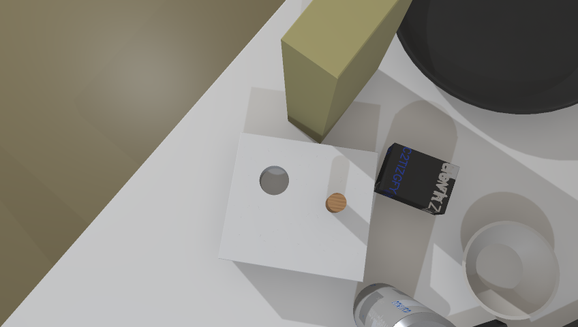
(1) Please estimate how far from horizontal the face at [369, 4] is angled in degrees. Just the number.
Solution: 0
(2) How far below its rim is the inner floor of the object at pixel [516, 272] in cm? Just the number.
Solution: 1.9
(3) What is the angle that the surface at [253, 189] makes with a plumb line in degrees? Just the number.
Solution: 90
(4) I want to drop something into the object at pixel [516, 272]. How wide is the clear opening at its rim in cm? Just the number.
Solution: 8.1
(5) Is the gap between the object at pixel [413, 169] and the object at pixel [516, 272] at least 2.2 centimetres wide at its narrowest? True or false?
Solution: true
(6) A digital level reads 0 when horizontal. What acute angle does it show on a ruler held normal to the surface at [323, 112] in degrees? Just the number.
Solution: 0
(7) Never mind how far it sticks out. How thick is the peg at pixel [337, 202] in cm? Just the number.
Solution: 1.6
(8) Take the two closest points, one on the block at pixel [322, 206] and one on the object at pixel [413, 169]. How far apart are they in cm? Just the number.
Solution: 0.6
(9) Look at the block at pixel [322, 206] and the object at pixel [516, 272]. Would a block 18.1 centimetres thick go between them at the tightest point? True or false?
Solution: false
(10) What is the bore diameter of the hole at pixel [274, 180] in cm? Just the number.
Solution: 2.7
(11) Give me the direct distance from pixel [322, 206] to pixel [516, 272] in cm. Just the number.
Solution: 20.0
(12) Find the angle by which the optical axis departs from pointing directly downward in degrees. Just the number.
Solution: 10
